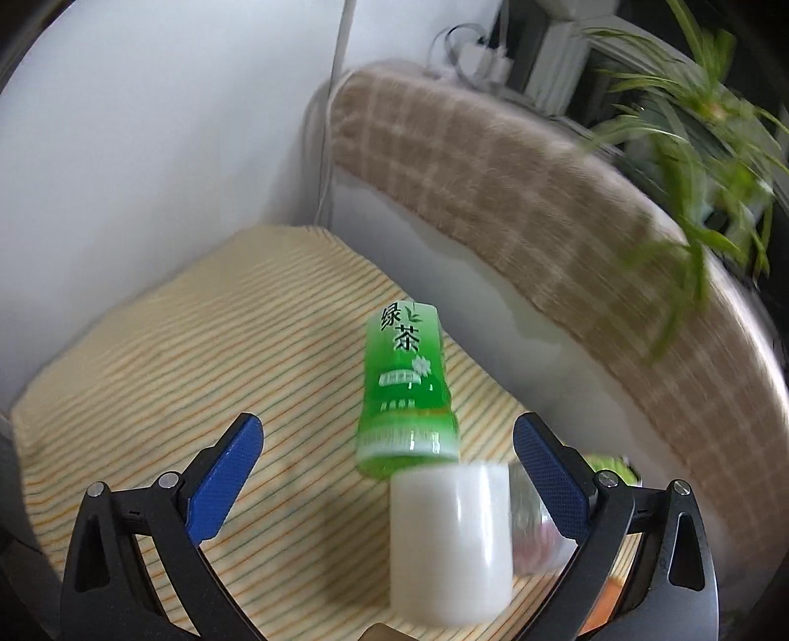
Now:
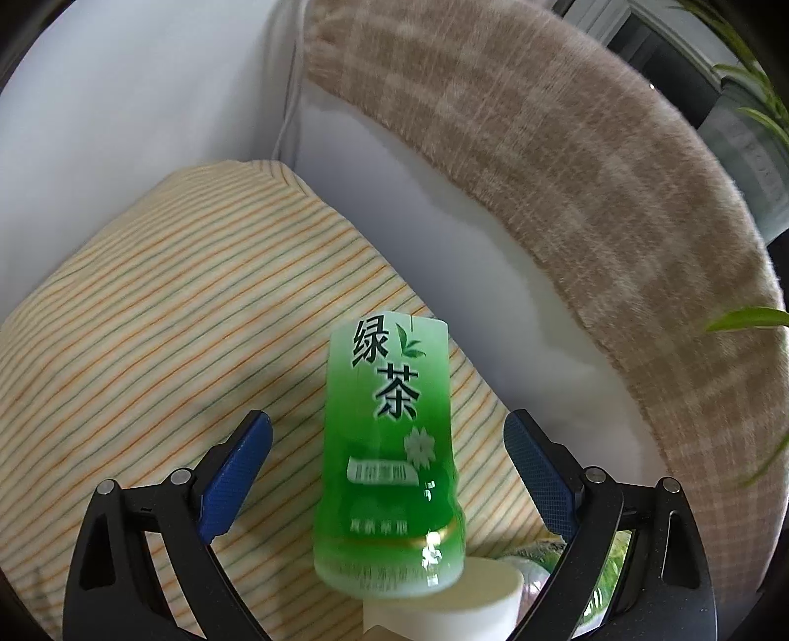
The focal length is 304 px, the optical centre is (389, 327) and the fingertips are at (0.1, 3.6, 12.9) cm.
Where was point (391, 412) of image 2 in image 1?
[403, 347]
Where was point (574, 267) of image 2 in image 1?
[522, 270]
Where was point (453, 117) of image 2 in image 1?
[433, 187]
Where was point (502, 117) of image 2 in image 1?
[460, 182]
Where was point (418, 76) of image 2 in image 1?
[409, 161]
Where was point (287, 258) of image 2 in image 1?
[336, 287]
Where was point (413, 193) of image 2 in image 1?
[416, 242]
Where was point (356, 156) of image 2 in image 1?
[375, 220]
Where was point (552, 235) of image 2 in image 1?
[504, 252]
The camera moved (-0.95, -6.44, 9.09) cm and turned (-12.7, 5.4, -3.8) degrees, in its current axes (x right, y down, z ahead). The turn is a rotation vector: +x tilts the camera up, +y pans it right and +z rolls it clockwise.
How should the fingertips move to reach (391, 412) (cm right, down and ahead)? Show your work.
Same point in image 1: (403, 347)
Lens distortion: small
With the camera's turn undone = (403, 347) rotated by (12.7, -5.4, 3.8) degrees = (375, 279)
Shift in y = 279 − 412 = -133 px
Pixels from centre = 279 − 327 = -48 px
Depth = (focal length × move down − pixels from centre × move ahead) / shift = (304 × (-6.44) − (-48) × 9.09) / (-133) = (-1957.76 − (-436.32)) / (-133) = -1521.44 / (-133) = 11.4 cm
Right of the camera = (x − centre x) × depth / focal length = (391 − 389) × 11.4 / 304 = 0.1 cm
Down from the camera = (y − centre y) × depth / focal length = (412 − 327) × 11.4 / 304 = 3.2 cm
From the fingertips = (right, down, depth) − fingertips = (0.1, 3.2, 11.4) − (0.1, 3.6, 12.9) = (0.0, -0.4, -1.5) cm
Between the fingers? yes
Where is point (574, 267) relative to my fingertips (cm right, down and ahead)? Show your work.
Same point in image 1: (522, 270)
Lens distortion: too large to triangulate
Depth ≈ 15.9 cm
Right of the camera ≈ 11.4 cm
Down from the camera ≈ -3.6 cm
From the fingertips = (right, down, depth) − fingertips = (11.4, -3.6, 15.9) − (0.1, 3.6, 12.9) = (11.3, -7.2, 3.0) cm
Between the fingers? no
